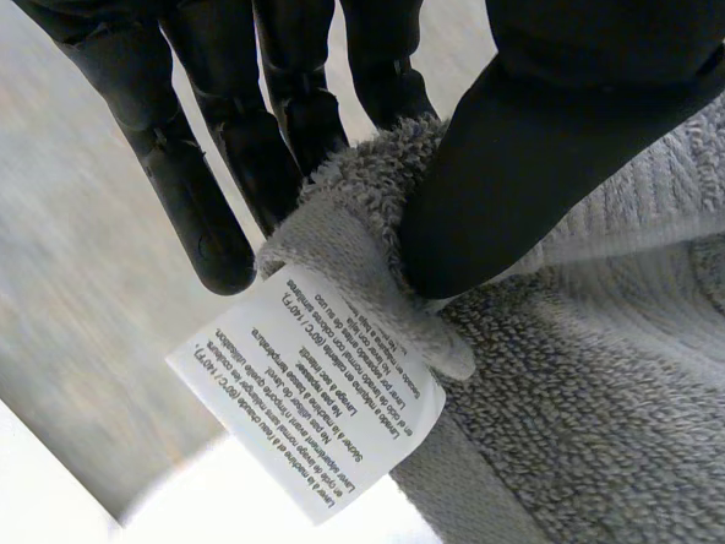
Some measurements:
<question>Let me know the depth of the surface at (x=483, y=21).
(A) 58.3 cm
(B) 90.6 cm</question>
<answer>A</answer>
<question>If I'm looking through this camera, how far away is the surface at (x=130, y=309)?
(A) 50.9 cm
(B) 76.8 cm</question>
<answer>A</answer>
<question>How far away does the surface at (x=55, y=386) sit from the point where this was shot?
(A) 49.7 cm
(B) 85.8 cm
(C) 148.1 cm
(D) 28.8 cm</question>
<answer>A</answer>
<question>Straight-line distance, the surface at (x=130, y=309) to the surface at (x=119, y=352)?
(A) 4.8 cm
(B) 3.0 cm</question>
<answer>A</answer>
<question>Less than 20 cm between the lens and the surface at (x=119, y=352)?
(A) No
(B) Yes</question>
<answer>A</answer>
